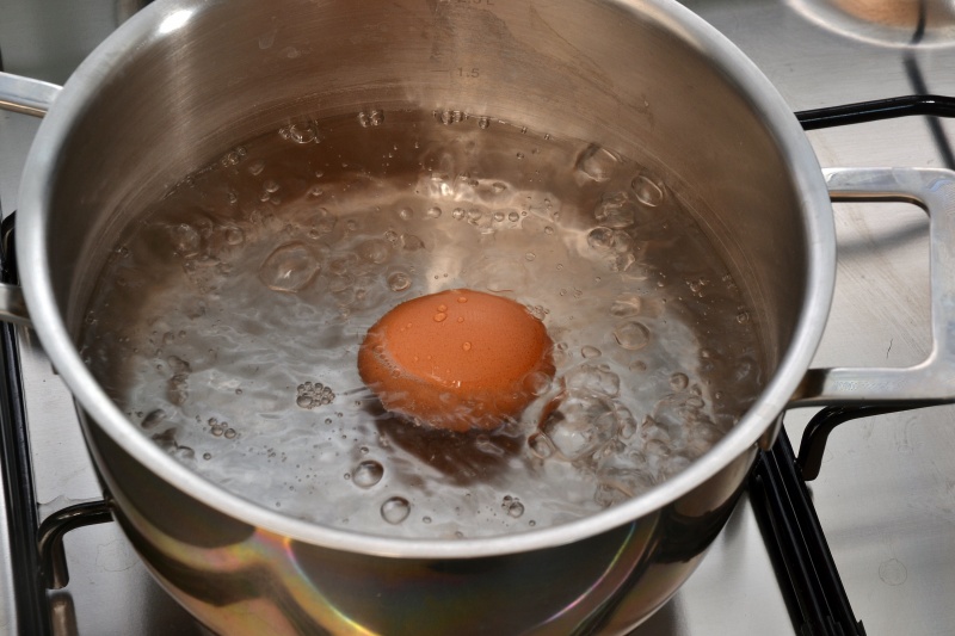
the brown egg depth from viewpoint:
431 mm.
camera-nearest of the spot at column 259, row 461 and the spot at column 359, row 92:
The spot at column 259, row 461.
the spot at column 149, row 207 depth (from camera):
466 mm.
viewer distance to the spot at column 475, row 207:
501 mm.
the brown egg located at column 456, row 358 / the spot at column 359, row 92 distance:
113 mm.
Euclidean distance the spot at column 149, row 207 to the spot at column 259, row 461:
94 mm.
